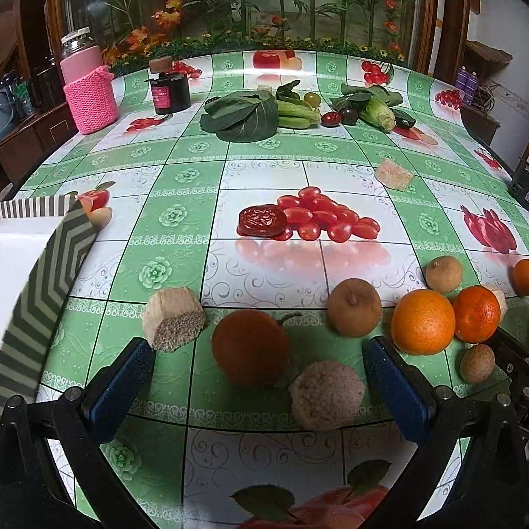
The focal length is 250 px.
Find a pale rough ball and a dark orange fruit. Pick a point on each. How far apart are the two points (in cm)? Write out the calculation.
Pale rough ball: at (328, 395), depth ≈ 8.1 cm
Dark orange fruit: at (250, 346), depth ≈ 8.7 cm
Difference in the image plane ≈ 3.4 cm
Depth difference = 8.7 - 8.1 = 0.6 cm
Distance = √(difference in the image plane² + depth difference²) = √(3.4² + 0.6²) = 3.5 cm
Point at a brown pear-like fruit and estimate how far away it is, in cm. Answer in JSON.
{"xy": [354, 307], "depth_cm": 10.0}
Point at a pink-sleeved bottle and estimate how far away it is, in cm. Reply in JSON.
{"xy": [89, 94], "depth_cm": 24.2}
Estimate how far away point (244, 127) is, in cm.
23.3
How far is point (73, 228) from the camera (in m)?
0.127
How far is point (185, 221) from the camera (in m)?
0.162
